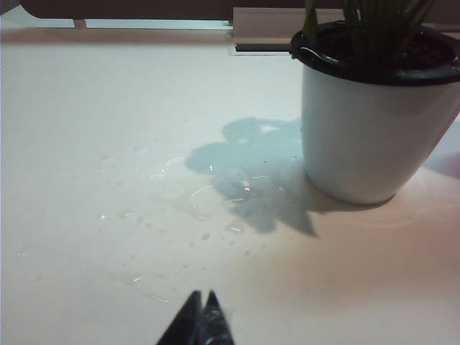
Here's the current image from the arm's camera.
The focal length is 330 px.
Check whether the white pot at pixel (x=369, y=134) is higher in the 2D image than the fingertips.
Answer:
Yes.
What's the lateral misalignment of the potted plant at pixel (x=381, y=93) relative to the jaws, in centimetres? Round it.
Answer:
Should be 10 centimetres to the right.
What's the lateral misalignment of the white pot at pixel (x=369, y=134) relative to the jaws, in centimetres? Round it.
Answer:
Should be 10 centimetres to the right.
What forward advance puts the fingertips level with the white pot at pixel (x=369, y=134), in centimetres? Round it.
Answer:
15 centimetres ahead.
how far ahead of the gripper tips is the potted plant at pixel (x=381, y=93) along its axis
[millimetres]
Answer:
Still 140 millimetres.
